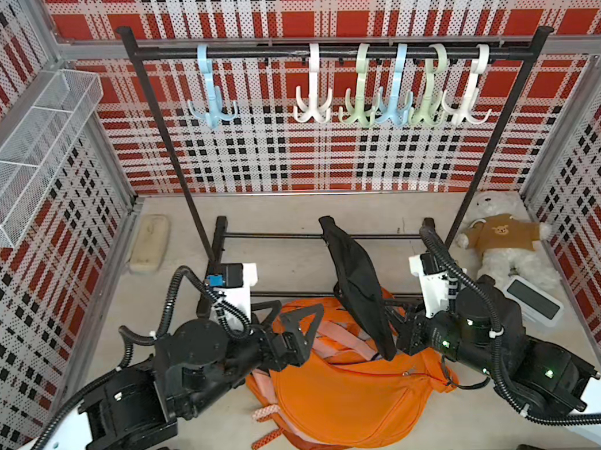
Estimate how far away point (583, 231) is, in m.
1.038
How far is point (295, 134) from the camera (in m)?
1.132
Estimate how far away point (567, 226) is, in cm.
110.2
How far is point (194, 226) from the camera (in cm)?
95.5
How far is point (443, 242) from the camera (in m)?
0.999
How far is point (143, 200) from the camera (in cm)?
123.7
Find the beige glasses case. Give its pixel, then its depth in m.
(153, 231), 1.100 m
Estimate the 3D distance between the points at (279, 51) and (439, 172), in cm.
74.5
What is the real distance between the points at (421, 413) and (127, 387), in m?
0.534
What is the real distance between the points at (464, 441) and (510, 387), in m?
0.398
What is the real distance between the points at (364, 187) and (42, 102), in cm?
83.8
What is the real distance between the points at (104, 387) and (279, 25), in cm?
76.9
